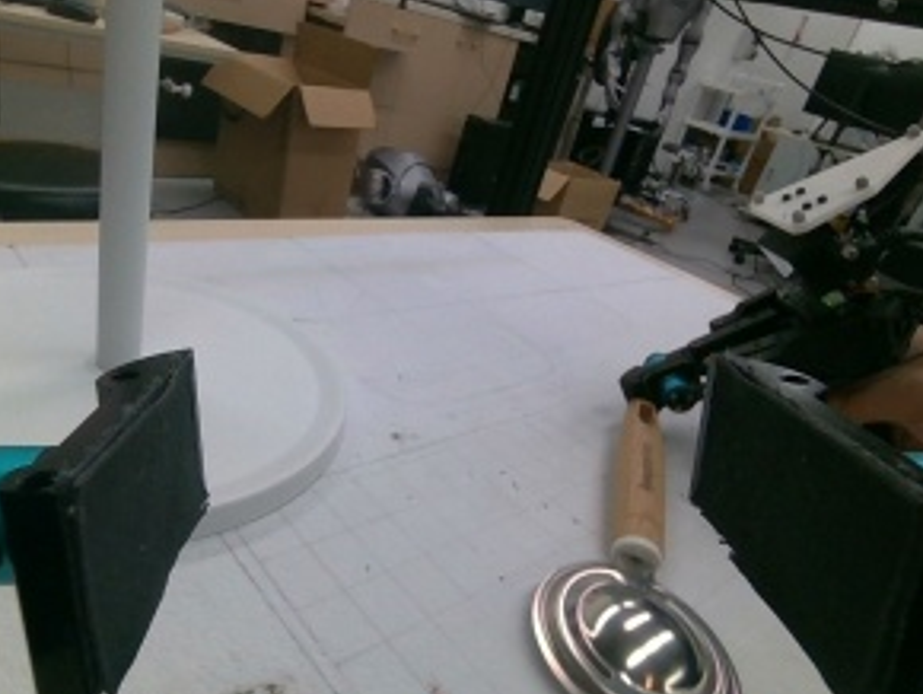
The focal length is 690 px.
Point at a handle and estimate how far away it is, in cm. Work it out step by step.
Pixel: (638, 469)
Edge pixels: (611, 488), (662, 490)
Span in pixels = √((662 - 611)² + (490 - 488)²) = 51 px
Physical span ≈ 2.2 cm
Distance from the camera = focal length × physical span / span in pixels = 690 × 2.2 / 51 = 29.8 cm
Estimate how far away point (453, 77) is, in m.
3.18
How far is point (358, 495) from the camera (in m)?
0.29
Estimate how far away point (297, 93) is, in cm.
220.0
